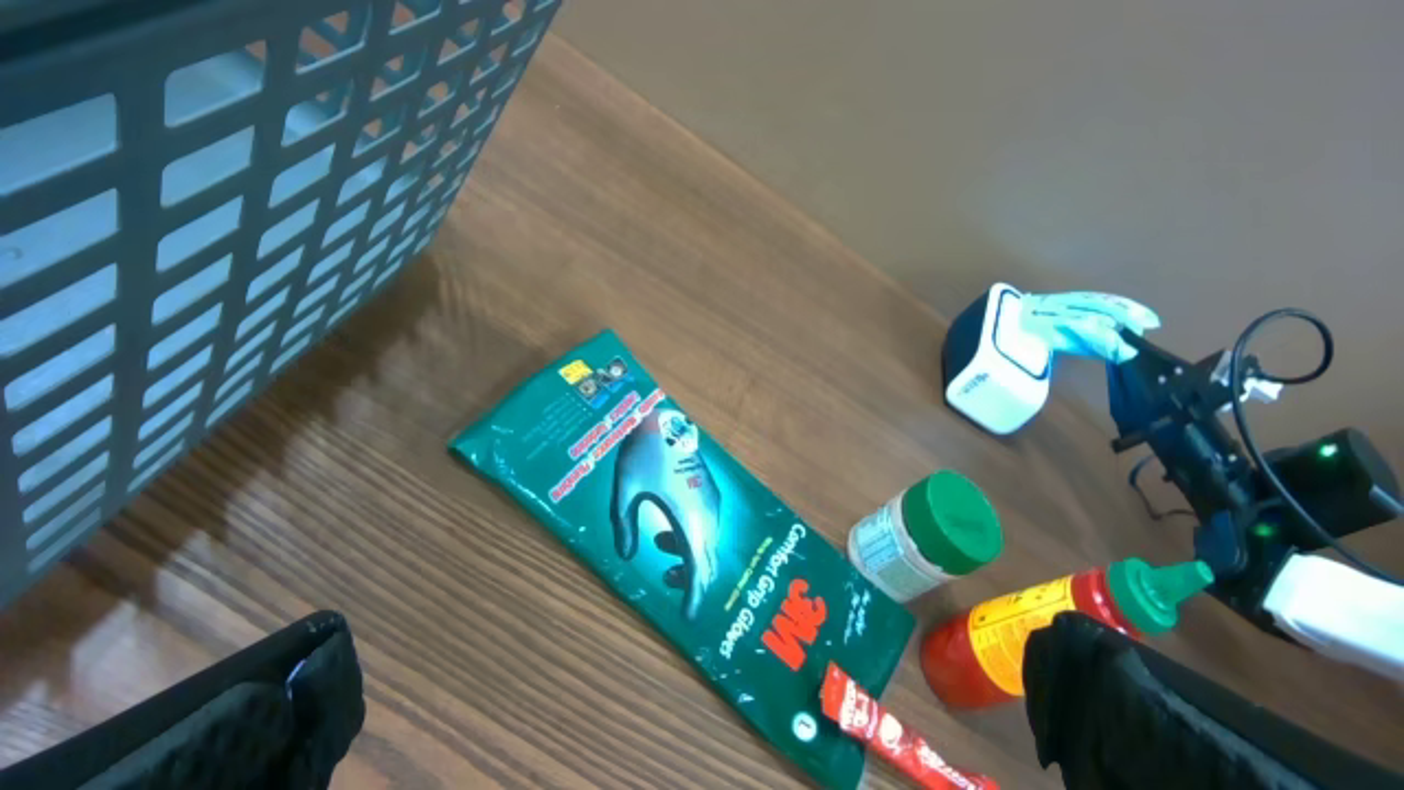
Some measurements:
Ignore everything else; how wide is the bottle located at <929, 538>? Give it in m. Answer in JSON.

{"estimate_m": 0.058}

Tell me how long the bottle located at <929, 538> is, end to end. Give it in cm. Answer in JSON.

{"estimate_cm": 9.5}

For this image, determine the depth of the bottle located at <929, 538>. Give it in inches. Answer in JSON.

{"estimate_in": 17.5}

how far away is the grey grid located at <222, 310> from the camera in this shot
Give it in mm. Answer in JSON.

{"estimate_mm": 242}

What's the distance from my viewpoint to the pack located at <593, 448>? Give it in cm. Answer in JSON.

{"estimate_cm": 41.3}

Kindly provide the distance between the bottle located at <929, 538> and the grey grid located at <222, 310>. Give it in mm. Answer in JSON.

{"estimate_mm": 384}

